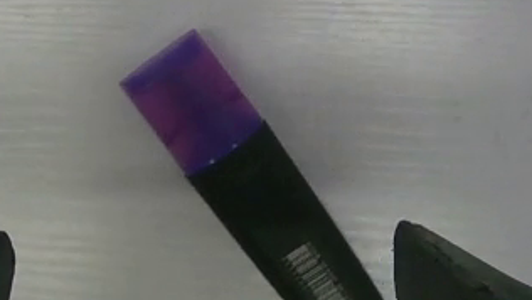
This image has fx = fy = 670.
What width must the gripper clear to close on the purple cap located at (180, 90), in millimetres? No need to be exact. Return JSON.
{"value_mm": 26}
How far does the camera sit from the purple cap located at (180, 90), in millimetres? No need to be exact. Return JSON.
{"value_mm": 182}
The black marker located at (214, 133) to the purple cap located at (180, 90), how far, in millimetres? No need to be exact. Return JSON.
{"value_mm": 15}
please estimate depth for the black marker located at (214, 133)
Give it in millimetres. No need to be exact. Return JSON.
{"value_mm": 184}
